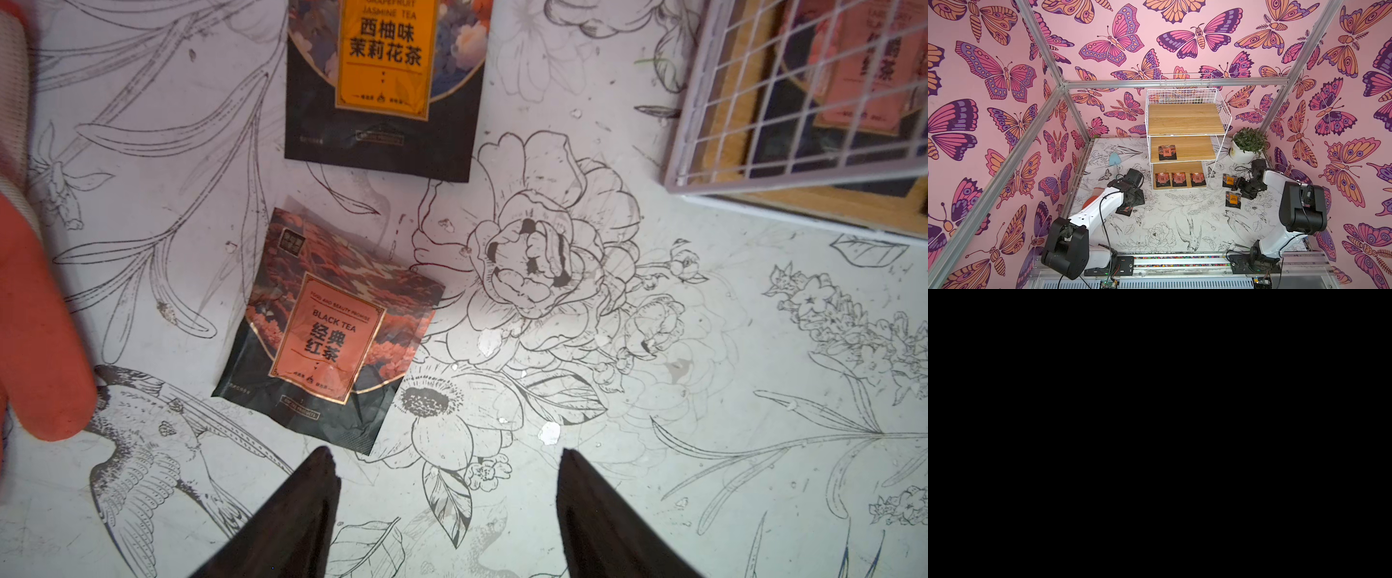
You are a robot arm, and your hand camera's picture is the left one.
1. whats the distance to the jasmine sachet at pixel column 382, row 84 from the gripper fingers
0.131 m.
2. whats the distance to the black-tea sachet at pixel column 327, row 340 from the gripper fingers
0.078 m.
